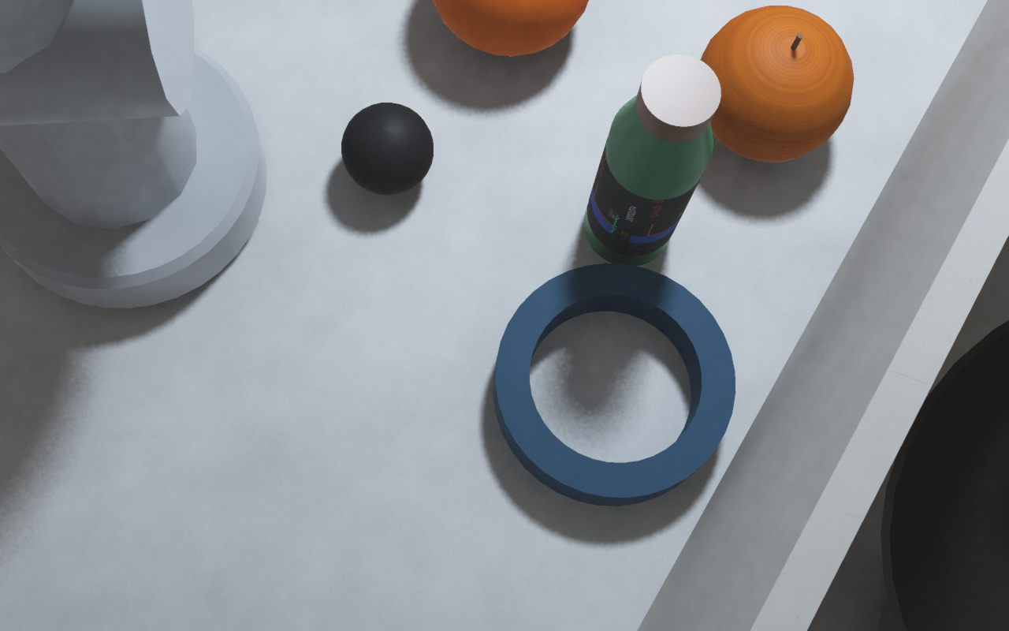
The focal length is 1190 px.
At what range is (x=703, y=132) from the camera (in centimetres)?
45.0

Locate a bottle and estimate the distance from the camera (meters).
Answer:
[653, 161], 0.463 meters

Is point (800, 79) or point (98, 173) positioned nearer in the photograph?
point (98, 173)

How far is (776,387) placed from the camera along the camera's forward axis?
0.534m

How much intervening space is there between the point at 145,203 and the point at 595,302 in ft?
0.662

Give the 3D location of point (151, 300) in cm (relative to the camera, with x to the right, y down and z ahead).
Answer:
(-15.9, -0.7, 53.5)

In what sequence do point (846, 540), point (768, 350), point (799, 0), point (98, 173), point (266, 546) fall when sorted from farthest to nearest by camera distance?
point (799, 0) → point (768, 350) → point (266, 546) → point (98, 173) → point (846, 540)

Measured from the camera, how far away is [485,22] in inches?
21.35

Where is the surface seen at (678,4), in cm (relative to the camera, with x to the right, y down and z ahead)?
(8.9, -15.9, 60.7)

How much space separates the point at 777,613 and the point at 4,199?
0.383 m

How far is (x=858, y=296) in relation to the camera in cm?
45.0

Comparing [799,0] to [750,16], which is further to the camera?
[799,0]

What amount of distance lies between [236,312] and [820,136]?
0.279m

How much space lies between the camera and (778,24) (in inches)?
20.91

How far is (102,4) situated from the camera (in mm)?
362

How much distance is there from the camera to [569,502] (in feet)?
1.728

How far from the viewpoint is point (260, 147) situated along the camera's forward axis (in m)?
0.545

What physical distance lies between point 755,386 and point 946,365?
90mm
